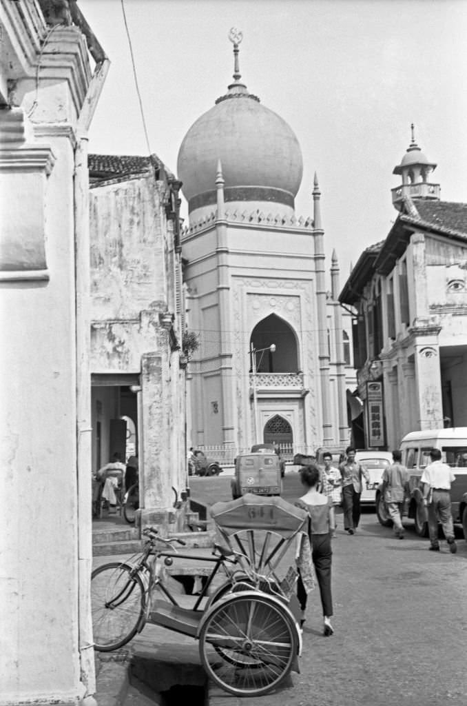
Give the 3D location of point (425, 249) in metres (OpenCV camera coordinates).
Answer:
(5.92, -3.20, 28.00)

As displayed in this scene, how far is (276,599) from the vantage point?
20.4 ft

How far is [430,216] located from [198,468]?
17456 mm

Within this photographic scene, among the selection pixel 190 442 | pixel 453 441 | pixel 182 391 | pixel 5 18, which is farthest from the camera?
pixel 190 442

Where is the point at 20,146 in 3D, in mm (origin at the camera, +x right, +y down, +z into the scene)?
(-1209, -1170, 5148)

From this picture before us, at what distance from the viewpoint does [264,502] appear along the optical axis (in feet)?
21.9

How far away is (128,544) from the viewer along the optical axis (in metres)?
13.8

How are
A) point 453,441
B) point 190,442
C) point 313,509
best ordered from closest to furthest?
point 313,509
point 453,441
point 190,442

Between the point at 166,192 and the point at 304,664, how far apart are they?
39.1ft

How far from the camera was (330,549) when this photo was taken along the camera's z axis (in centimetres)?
819

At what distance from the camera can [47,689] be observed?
4.89 metres

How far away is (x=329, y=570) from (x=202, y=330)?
132 feet

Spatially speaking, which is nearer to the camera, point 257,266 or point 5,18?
point 5,18

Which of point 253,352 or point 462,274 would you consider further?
point 253,352

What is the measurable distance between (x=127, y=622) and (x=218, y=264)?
39893mm

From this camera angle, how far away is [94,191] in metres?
16.4

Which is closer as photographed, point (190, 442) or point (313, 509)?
point (313, 509)

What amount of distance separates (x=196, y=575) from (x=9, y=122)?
497 cm

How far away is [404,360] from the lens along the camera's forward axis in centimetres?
3059

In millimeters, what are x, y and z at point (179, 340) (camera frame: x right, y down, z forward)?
(-1331, -297, 22344)

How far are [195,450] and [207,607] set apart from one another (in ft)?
124

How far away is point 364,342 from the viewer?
133ft

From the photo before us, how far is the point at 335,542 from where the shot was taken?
14977 millimetres
